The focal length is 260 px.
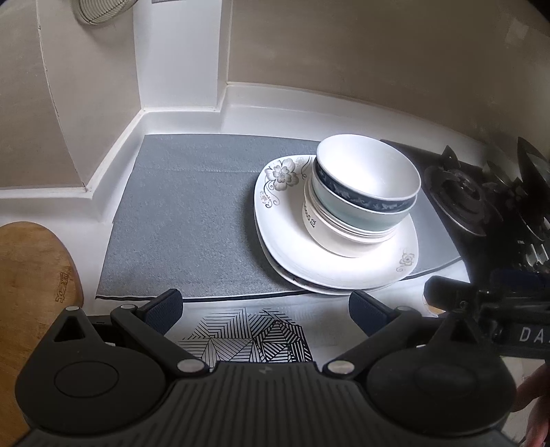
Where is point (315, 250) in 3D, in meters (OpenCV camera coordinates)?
(0.052, 0.023, 0.284)

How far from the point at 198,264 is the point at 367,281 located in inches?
7.48

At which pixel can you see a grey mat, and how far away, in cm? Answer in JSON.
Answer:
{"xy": [186, 213], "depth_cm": 31.6}

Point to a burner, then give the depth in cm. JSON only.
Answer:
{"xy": [461, 199], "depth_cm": 40.4}

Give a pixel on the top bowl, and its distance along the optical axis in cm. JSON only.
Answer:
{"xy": [370, 172], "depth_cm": 27.6}

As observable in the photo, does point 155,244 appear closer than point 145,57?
Yes

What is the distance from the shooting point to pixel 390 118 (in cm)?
57.0

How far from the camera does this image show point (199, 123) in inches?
17.02

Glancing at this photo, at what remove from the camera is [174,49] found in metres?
0.32

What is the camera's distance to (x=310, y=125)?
0.53 metres

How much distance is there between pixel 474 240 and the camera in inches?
14.61

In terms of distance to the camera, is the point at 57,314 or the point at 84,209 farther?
the point at 84,209

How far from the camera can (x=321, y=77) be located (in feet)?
1.67

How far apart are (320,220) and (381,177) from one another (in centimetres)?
9.2

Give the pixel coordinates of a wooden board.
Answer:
[31,292]

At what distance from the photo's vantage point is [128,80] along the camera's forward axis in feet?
1.05

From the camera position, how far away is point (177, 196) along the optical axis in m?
0.33

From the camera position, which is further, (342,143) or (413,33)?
(413,33)

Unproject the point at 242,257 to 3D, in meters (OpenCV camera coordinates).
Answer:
(-0.032, 0.031, 0.298)

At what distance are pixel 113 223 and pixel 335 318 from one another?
29.8 centimetres

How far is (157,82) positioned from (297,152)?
11.17 inches
